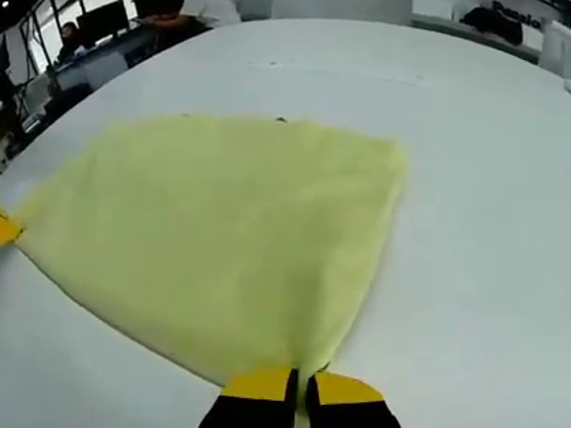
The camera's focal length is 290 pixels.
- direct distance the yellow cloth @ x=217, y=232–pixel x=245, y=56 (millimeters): 452
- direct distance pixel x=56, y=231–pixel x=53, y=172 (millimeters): 163
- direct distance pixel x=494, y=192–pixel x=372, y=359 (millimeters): 167
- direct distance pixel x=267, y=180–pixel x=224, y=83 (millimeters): 266
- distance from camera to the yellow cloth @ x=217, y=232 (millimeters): 169
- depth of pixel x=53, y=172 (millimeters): 293
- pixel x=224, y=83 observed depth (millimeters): 386
